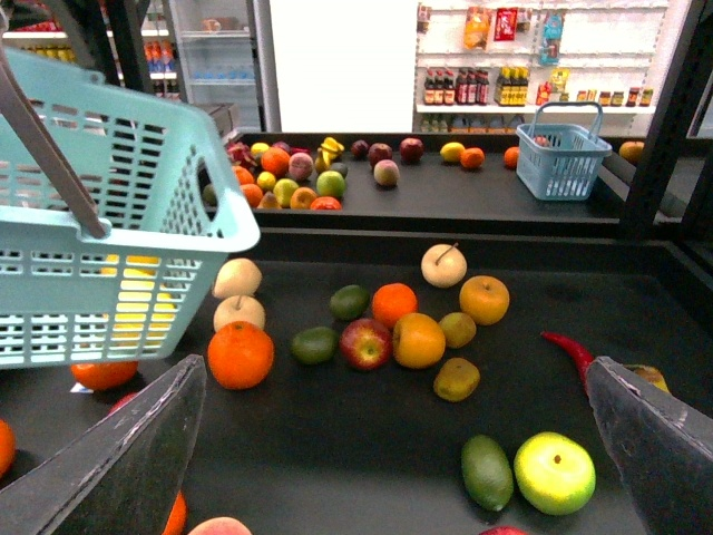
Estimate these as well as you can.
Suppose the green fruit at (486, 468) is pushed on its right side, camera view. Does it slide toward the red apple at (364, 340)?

yes

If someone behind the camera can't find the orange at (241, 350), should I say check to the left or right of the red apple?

left

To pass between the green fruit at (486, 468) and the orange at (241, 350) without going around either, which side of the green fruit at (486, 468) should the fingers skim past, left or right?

left

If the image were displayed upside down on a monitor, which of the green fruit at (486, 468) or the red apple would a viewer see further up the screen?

the green fruit

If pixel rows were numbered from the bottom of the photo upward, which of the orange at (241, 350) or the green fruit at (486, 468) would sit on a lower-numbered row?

the green fruit

